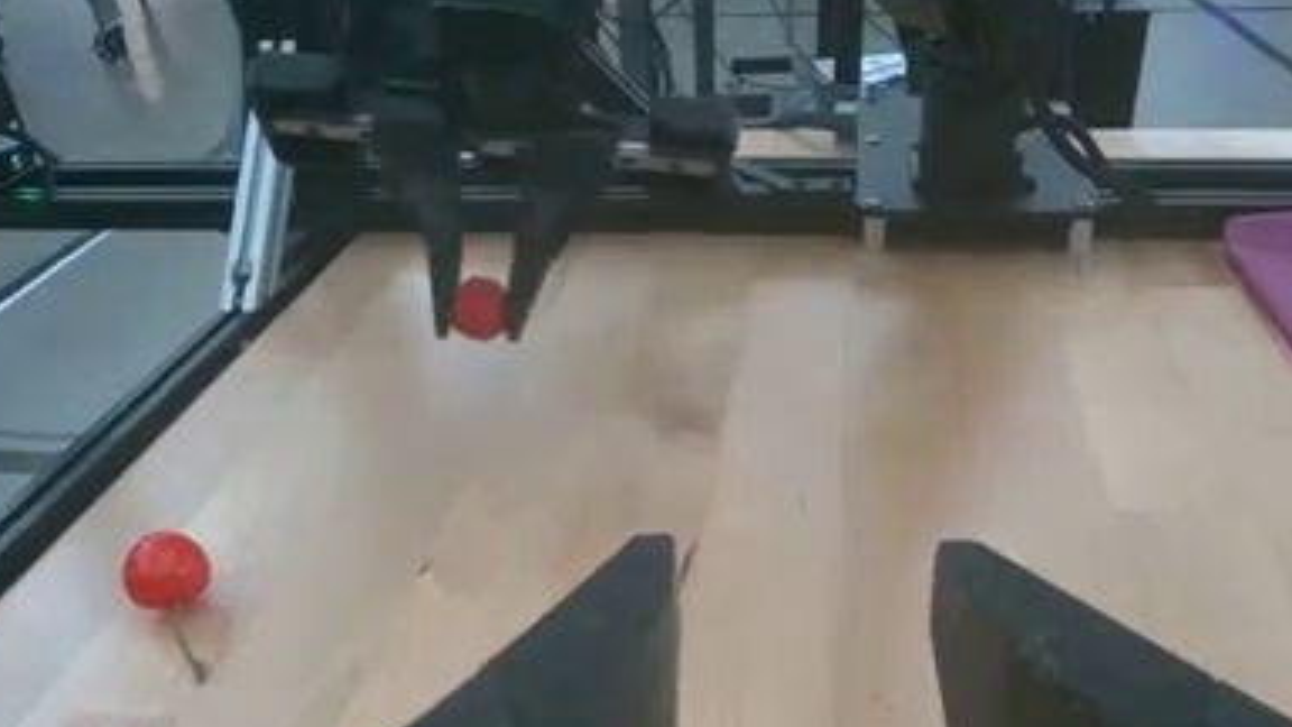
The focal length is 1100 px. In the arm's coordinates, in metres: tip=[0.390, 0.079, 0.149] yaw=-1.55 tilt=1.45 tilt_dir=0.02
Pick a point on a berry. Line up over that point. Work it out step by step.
Berry: at (482, 307)
Going straight down, the gripper lands: below the picture
Gap right in the picture ≈ -0.098 m
Gap up in the picture ≈ 0.304 m
Picture right, in the arm's axes = (cos(yaw), sin(yaw)) = (cos(-1.55), sin(-1.55)) = (0.021, -1.000)
Picture up, in the arm's axes = (-sin(yaw), cos(yaw)) = (1.000, 0.021)
Move = gap right × picture right + gap up × picture up = -0.098 × (0.021, -1.000) + 0.304 × (1.000, 0.021) = (0.302, 0.104) m
Target = tip + move = (0.390, 0.079) + (0.302, 0.104) = (0.692, 0.183) m
Distance to move = √(0.302² + 0.104²) = 0.319 m
Already lined up (within 0.02 m)? 0.319 ≥ 0.02, so no
